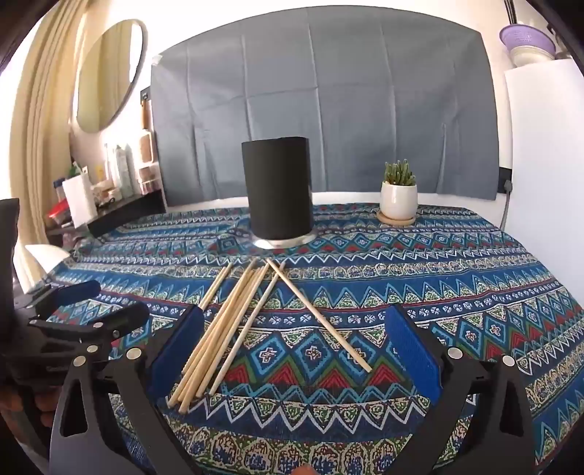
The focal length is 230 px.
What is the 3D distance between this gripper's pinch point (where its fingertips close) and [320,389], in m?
0.068

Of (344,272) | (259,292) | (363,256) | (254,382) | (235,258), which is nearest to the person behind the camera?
(254,382)

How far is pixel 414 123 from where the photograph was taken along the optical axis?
48.9 centimetres

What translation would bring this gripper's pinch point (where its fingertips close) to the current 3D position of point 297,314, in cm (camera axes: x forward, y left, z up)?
(8.0, -0.5, -3.2)

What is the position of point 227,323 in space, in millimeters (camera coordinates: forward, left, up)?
(198, 61, -77)

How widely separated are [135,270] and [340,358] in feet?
1.096

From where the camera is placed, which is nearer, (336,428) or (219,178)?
(336,428)

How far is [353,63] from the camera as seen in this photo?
451mm

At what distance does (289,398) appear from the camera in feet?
0.415

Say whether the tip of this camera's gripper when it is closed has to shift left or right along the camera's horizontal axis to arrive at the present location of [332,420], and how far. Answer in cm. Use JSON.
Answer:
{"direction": "right", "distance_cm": 2.5}

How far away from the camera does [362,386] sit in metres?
0.129

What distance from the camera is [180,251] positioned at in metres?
0.365

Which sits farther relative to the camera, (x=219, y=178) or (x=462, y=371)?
(x=219, y=178)

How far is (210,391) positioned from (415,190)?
0.431 m

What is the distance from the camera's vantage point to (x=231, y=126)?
58.9 cm

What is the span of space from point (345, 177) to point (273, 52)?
43.4 cm

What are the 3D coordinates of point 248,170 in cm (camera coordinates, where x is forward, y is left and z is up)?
(32.4, 6.5, 11.0)

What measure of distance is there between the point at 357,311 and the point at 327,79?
584 millimetres

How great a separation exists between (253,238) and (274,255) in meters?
0.068

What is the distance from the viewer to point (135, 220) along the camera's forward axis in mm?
606

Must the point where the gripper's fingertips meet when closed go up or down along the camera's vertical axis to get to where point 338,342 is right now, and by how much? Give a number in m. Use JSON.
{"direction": "down", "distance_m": 0.046}

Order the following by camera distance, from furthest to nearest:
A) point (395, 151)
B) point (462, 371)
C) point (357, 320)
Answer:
point (395, 151), point (357, 320), point (462, 371)

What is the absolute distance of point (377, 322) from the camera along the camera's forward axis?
0.185 m

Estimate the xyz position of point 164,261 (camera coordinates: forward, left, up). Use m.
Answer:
(0.334, 0.213, -0.031)

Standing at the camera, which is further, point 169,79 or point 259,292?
point 169,79

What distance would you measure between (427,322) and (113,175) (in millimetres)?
1060

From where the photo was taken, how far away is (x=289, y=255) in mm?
323
